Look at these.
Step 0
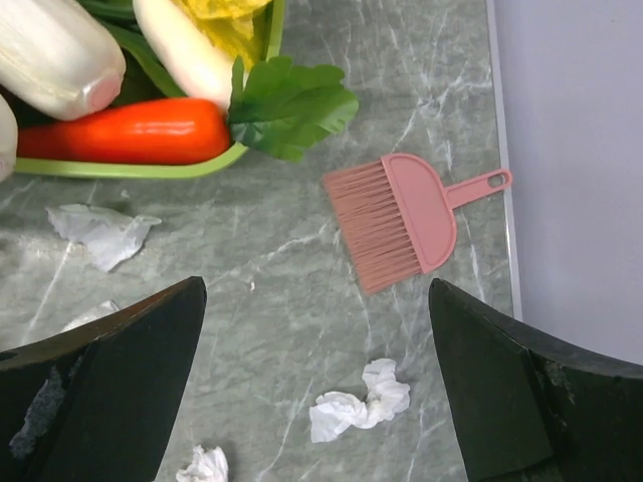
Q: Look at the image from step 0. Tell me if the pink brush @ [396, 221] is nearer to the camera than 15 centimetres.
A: No
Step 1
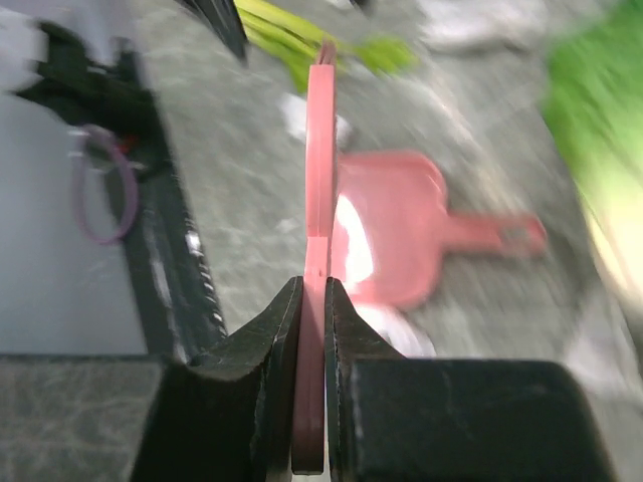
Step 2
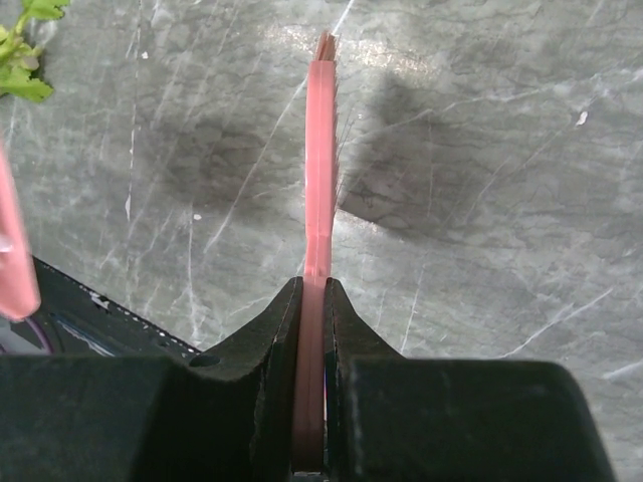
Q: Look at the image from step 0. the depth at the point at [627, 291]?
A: Around 32.6 centimetres.
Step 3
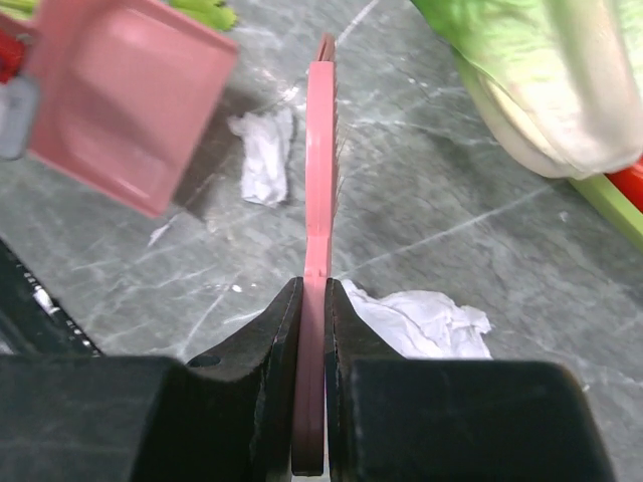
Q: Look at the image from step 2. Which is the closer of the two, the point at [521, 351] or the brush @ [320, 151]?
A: The brush @ [320, 151] is the nearer one.
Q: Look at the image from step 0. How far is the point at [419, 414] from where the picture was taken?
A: I'd say 37.2 centimetres.
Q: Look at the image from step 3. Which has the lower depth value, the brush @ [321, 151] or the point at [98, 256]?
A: Pretty sure it's the brush @ [321, 151].
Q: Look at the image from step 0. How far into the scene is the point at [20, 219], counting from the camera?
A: Somewhere near 32.3 centimetres.
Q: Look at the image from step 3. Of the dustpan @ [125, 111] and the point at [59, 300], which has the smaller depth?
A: The nearer one is the dustpan @ [125, 111].
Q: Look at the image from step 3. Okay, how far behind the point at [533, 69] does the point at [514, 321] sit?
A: It's 14.0 centimetres farther away.
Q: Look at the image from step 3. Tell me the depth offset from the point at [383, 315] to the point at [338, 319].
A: Depth difference is -20.5 centimetres.
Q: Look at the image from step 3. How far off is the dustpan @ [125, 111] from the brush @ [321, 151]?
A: Roughly 23.5 centimetres.
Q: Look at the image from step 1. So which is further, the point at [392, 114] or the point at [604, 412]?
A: The point at [392, 114] is the more distant one.
